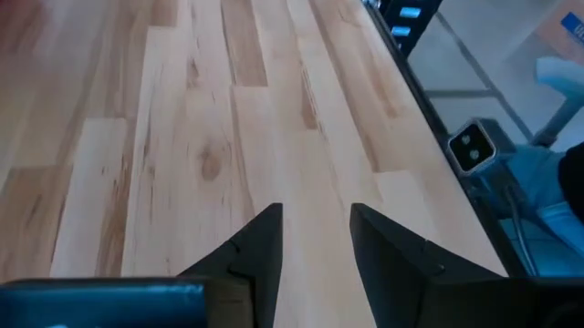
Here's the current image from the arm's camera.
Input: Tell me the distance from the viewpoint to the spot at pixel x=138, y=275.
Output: around 20.6 cm
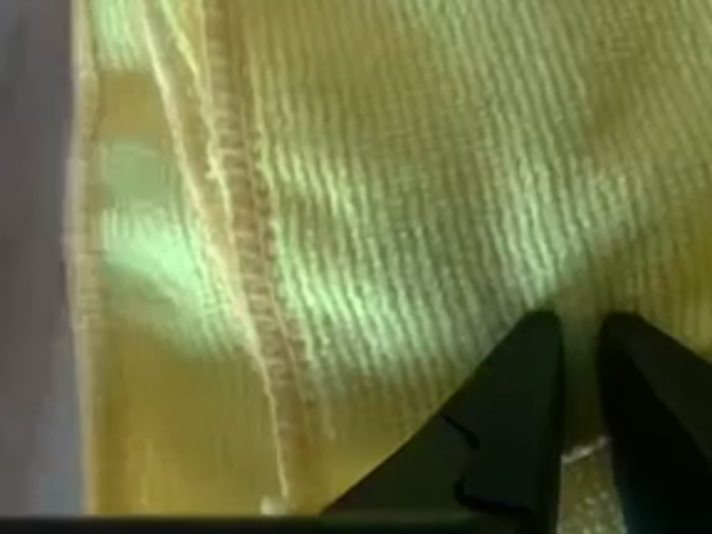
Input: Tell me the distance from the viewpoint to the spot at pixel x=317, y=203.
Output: around 11.4 cm
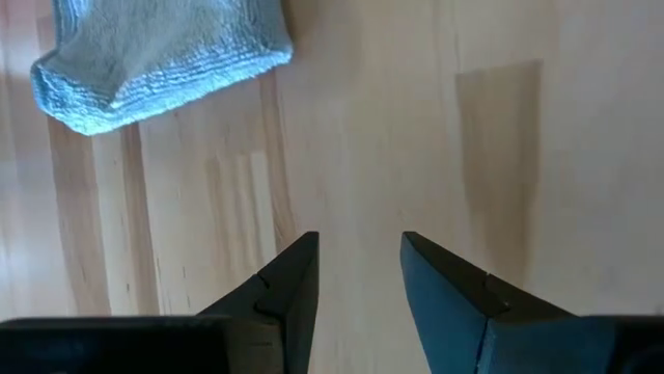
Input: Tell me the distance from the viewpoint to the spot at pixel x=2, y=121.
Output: around 25.0 cm
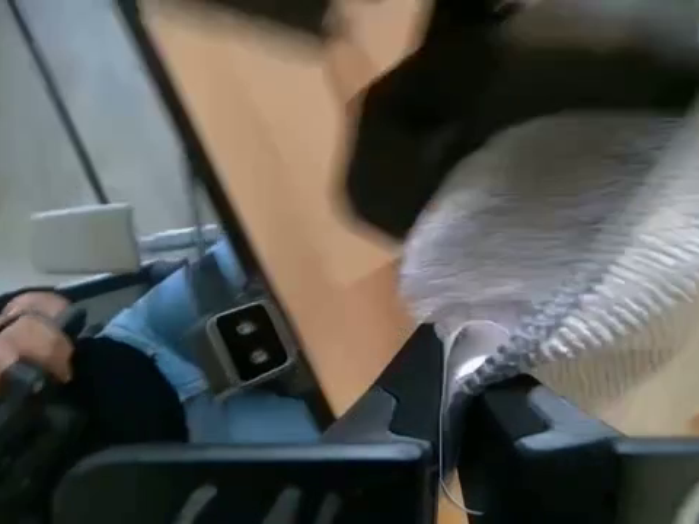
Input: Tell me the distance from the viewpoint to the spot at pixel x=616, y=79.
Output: around 9.6 cm
